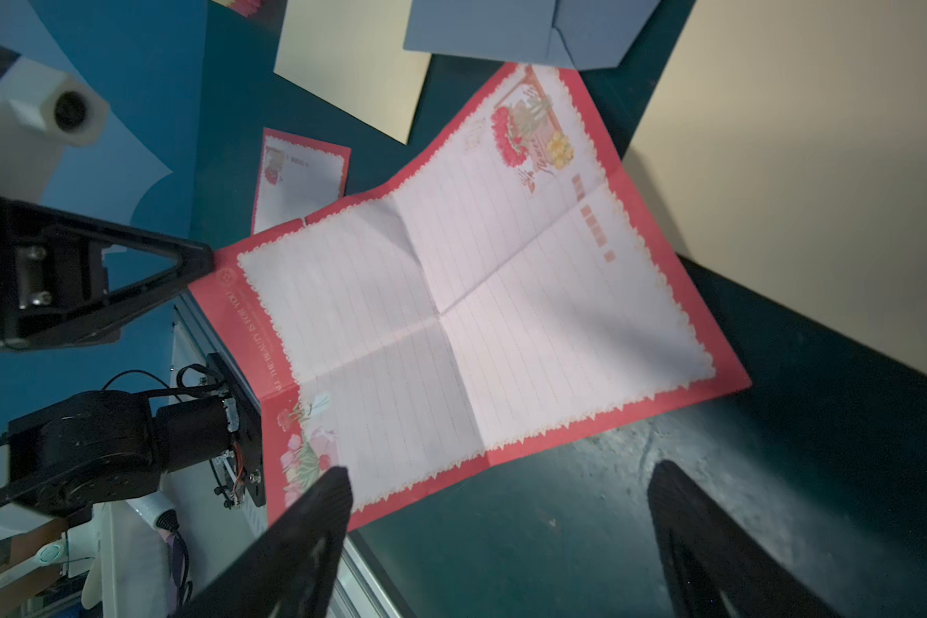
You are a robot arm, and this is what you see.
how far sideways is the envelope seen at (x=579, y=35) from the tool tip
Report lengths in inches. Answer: 1.5in right
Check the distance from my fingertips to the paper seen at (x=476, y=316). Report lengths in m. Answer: ~0.100m
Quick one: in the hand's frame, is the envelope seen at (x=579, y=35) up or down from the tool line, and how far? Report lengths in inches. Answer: 4.5in up
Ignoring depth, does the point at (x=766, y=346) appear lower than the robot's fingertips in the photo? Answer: no
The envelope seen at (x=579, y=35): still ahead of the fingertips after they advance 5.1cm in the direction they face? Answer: yes
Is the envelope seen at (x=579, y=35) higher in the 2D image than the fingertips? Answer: yes
